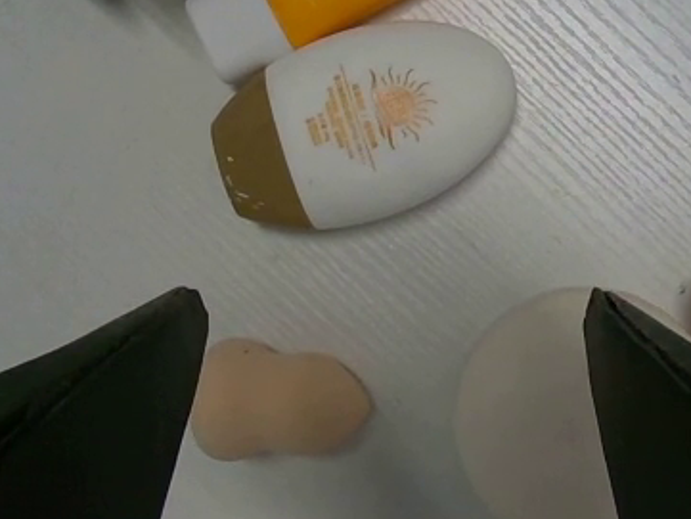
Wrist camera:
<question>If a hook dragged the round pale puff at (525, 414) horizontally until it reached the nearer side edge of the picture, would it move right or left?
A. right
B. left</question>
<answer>A</answer>
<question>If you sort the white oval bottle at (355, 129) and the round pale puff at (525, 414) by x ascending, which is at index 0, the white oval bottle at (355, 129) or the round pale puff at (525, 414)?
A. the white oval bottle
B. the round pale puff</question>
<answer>A</answer>
